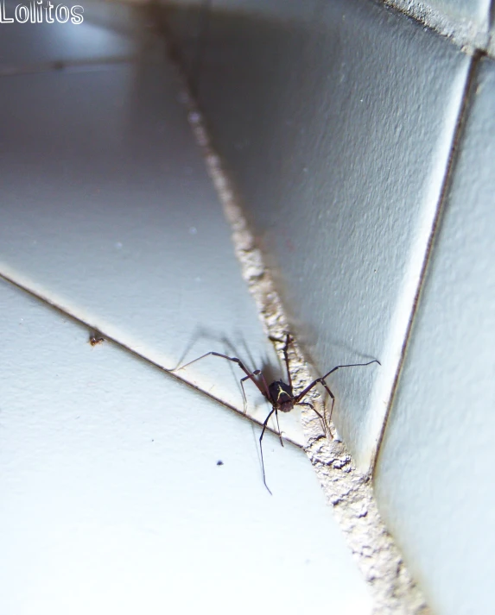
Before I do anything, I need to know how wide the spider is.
4.6 cm
